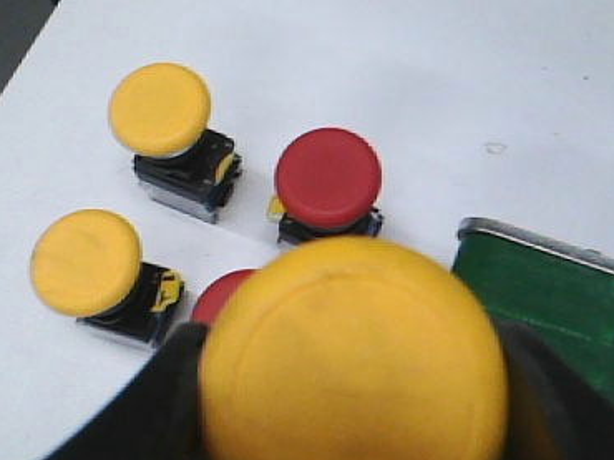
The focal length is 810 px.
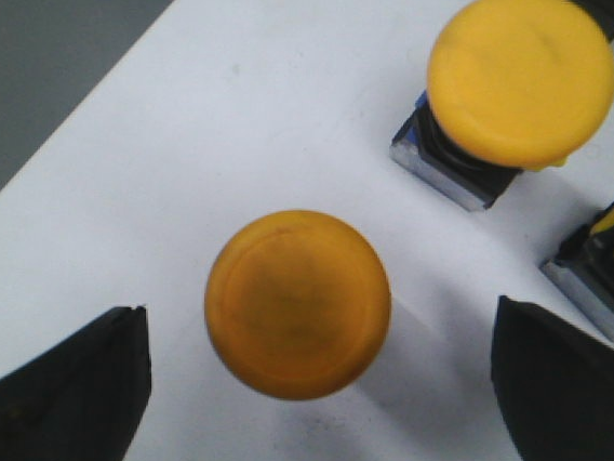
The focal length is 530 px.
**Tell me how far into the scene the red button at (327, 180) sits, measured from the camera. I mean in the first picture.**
28.5 centimetres.

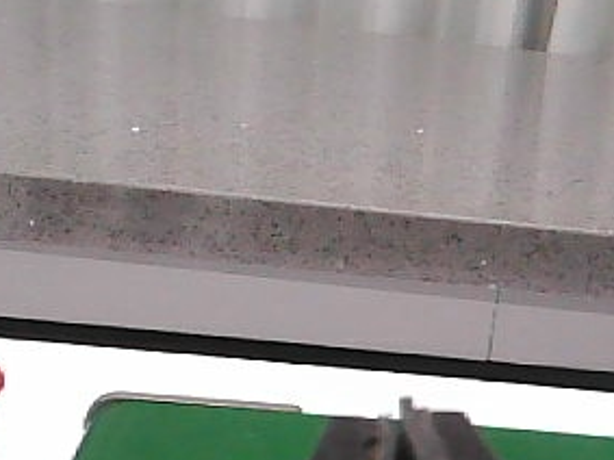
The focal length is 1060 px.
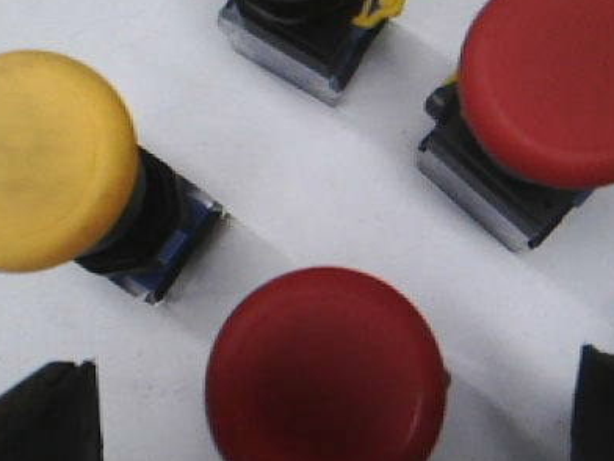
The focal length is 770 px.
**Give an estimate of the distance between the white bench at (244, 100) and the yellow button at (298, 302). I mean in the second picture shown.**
10.5 centimetres.

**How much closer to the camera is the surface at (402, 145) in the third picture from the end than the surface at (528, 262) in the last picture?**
3.1 centimetres.

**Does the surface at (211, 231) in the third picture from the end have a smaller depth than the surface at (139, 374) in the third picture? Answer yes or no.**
Yes.

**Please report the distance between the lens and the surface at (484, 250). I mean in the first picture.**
27.7 centimetres.

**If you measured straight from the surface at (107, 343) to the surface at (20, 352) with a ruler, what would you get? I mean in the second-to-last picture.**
4.8 centimetres.

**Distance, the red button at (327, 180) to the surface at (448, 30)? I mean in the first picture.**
14.5 centimetres.

